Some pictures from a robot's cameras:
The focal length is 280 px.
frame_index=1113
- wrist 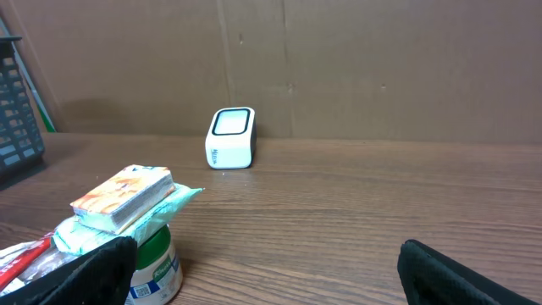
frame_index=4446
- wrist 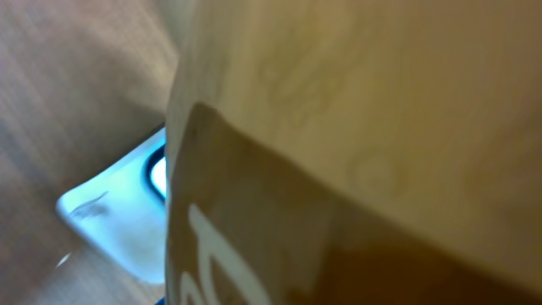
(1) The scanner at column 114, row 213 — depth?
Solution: 16 cm
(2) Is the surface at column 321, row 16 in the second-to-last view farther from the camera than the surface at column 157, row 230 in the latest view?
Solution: yes
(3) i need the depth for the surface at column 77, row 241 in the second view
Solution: 18 cm
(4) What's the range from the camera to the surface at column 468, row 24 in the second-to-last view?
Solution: 46 cm
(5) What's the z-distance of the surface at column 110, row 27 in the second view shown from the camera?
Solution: 23 cm
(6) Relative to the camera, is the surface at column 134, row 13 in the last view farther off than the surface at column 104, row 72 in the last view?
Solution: yes
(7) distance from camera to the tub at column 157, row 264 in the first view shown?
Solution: 26 cm
